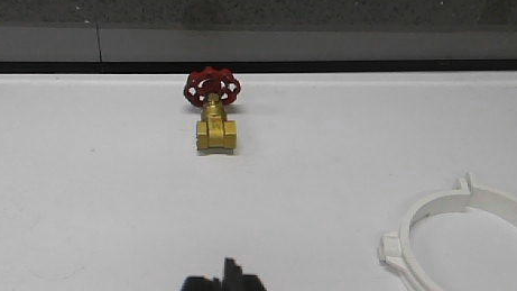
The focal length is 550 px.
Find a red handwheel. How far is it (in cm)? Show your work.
Location: (208, 81)
Edges: (183, 88), (239, 83)
Size in the image = sqrt((239 - 183)^2 + (88 - 83)^2) = 56 px
Actual size: about 5.1 cm
Distance = focal length * actual size / size in the image = 550 * 5.1 / 56 = 50.1 cm
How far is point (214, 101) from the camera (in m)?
0.493
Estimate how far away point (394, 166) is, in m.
0.479
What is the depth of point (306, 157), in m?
0.483
